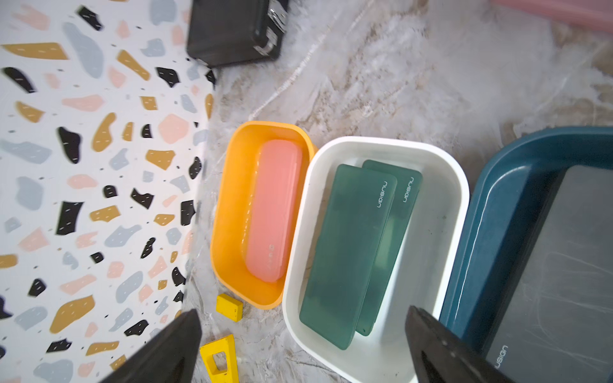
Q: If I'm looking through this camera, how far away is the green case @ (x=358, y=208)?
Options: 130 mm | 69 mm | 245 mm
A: 245 mm
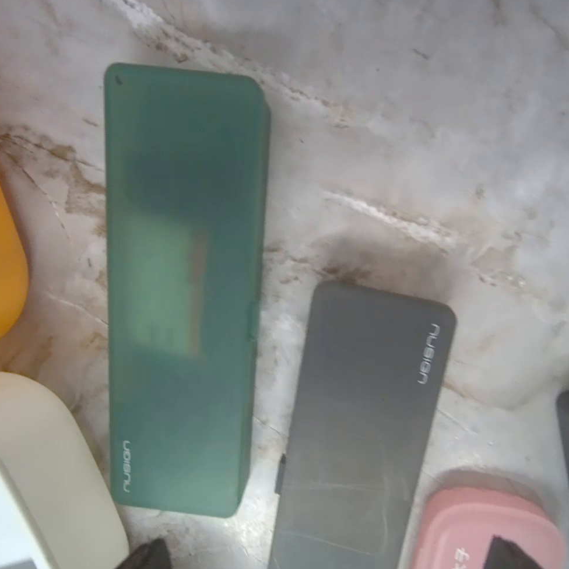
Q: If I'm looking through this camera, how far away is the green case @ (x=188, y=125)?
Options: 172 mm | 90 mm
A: 172 mm
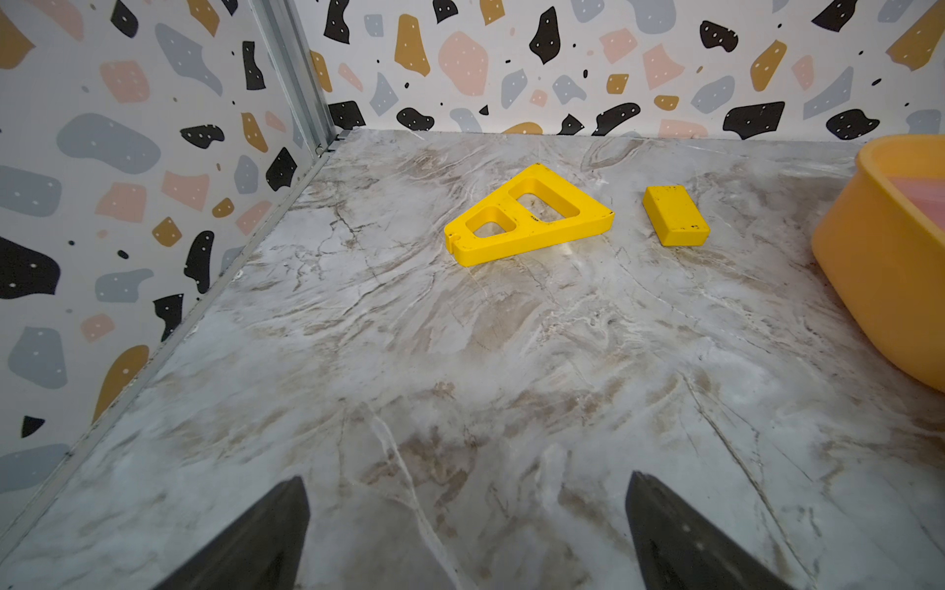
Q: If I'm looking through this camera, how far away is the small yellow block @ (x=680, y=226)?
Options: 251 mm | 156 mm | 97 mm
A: 251 mm
